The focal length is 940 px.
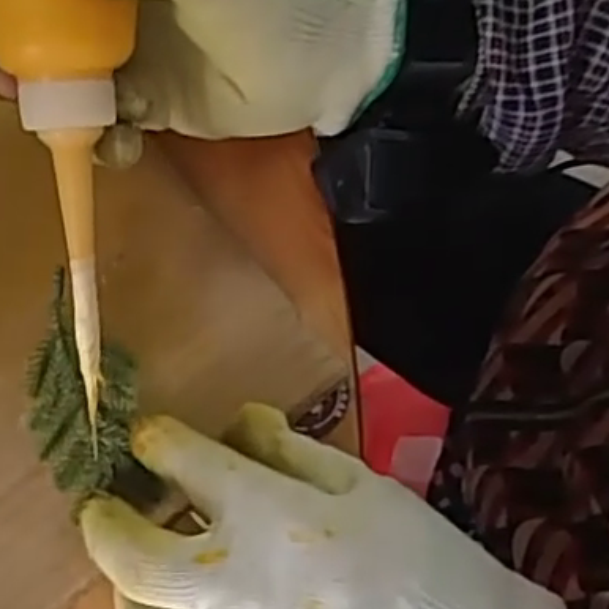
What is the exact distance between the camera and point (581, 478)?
17.40 inches

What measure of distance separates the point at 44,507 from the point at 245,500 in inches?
3.39

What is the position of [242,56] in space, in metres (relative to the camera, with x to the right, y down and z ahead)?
(-0.021, -0.080, 0.303)

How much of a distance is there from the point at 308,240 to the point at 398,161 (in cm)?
4.4

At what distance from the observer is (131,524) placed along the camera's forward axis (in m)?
0.29

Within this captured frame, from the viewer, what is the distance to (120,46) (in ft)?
0.93

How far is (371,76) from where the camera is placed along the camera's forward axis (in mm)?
324

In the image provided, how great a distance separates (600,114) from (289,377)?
159 mm

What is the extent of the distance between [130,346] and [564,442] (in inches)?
9.54

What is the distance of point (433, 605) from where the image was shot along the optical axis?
0.893 feet

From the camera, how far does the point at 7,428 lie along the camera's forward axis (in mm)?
330

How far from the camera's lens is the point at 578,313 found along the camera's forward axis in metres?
0.47

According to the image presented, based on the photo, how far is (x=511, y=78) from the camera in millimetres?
343

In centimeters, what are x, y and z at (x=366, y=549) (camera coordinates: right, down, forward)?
(1.7, 6.9, 27.0)

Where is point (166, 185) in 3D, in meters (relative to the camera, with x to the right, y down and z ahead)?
(-0.052, -0.045, 0.350)

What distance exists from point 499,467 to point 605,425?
6.7cm

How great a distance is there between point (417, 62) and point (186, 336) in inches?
4.99

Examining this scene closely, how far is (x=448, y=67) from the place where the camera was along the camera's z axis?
344mm
